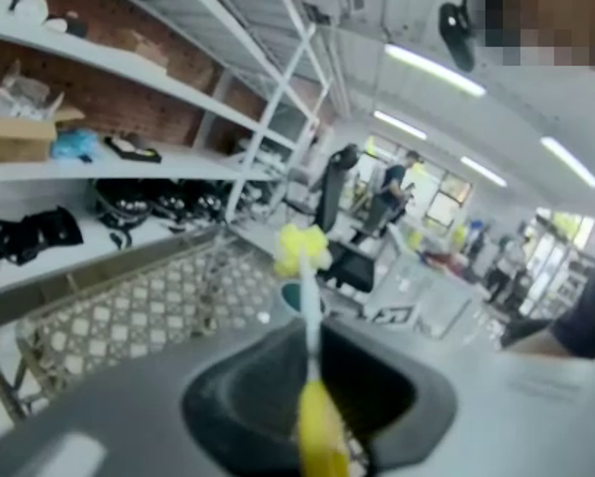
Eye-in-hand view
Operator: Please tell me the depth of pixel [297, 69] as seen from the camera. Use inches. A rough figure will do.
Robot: 81
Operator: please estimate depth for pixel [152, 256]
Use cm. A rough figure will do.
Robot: 41
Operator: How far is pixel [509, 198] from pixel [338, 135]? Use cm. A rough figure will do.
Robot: 498
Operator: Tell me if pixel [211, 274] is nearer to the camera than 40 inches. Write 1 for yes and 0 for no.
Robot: 1
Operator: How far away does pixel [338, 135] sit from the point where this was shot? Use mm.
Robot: 5184
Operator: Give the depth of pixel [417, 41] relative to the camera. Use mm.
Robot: 1759
